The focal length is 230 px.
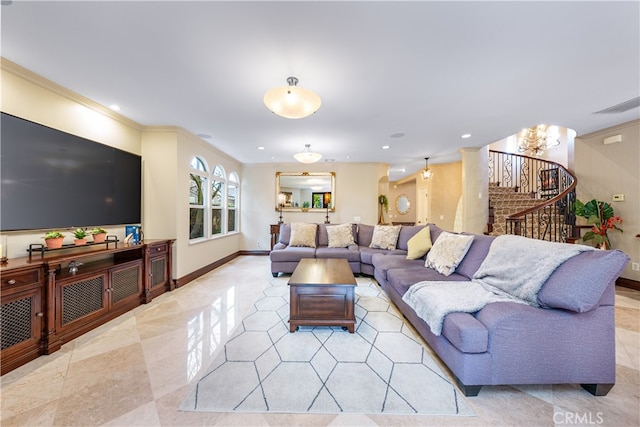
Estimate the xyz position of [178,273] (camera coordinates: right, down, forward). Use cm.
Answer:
(-234, 99, 382)

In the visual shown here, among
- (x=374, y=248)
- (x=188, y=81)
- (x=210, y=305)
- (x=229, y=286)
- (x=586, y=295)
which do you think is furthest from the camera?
(x=374, y=248)

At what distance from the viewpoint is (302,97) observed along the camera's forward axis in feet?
6.87

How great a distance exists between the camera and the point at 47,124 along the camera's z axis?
2.49 m

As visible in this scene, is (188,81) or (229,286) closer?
(188,81)

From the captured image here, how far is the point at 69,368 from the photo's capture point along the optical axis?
6.11ft

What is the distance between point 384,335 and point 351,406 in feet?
3.20

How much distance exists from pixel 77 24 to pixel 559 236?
7.68 m

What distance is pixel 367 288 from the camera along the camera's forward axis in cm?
376

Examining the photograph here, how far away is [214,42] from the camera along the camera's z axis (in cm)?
190

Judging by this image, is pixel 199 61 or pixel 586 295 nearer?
pixel 586 295

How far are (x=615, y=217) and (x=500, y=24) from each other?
4476 millimetres

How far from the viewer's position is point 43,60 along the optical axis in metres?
2.12

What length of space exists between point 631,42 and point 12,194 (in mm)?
5540

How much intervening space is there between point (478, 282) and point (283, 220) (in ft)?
16.7

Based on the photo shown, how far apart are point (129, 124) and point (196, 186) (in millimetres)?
1396

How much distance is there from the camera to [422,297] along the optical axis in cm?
205

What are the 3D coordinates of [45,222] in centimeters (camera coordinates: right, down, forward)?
(-283, 9, 237)

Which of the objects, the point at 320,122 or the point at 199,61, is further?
the point at 320,122

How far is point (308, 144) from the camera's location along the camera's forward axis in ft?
15.6

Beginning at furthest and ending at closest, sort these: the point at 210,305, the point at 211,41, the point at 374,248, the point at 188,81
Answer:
the point at 374,248 → the point at 210,305 → the point at 188,81 → the point at 211,41

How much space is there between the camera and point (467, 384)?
1.54m

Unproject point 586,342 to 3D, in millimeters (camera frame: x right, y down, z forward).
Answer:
(1766, 855, 1526)
